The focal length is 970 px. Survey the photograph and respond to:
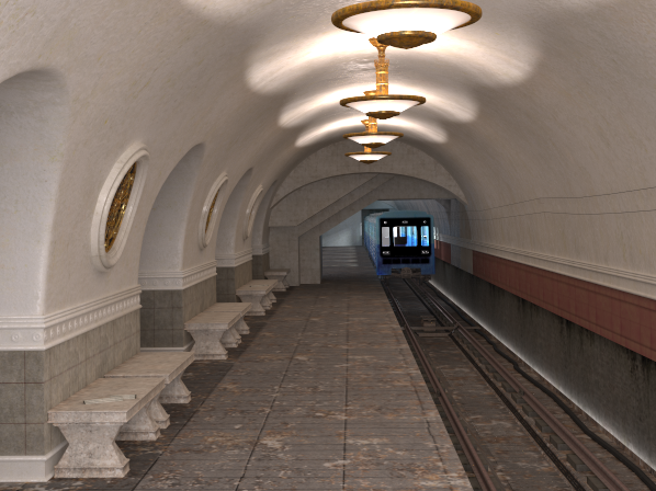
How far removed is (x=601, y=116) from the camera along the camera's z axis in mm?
10313

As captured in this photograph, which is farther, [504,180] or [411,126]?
[411,126]

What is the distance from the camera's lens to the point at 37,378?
7279 mm

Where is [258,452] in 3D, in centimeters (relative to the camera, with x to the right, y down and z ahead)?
(-58, 170, 813)

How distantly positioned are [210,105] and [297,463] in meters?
4.42

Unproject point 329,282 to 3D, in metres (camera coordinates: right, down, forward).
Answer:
(0.04, 1.07, 28.81)

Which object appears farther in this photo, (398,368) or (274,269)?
(274,269)

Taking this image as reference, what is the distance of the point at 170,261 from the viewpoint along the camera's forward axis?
13.3m

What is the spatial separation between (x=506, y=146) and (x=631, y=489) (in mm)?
6896

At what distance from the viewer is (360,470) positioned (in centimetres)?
751

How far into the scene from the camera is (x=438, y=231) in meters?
36.6

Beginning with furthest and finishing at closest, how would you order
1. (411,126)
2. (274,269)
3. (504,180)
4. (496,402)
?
1. (274,269)
2. (411,126)
3. (504,180)
4. (496,402)

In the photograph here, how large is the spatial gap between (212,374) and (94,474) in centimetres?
479

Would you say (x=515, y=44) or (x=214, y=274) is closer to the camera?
(x=515, y=44)

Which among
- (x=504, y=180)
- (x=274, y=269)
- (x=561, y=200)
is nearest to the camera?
(x=561, y=200)

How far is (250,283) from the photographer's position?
70.0 ft

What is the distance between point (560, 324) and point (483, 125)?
3.50 m

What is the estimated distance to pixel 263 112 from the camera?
13.8m

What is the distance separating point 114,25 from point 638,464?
331 inches

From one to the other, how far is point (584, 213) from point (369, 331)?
456cm

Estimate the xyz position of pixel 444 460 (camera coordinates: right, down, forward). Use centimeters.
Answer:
(91, 168, 778)

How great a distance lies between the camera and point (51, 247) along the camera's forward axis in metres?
7.28

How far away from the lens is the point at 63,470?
7.39m
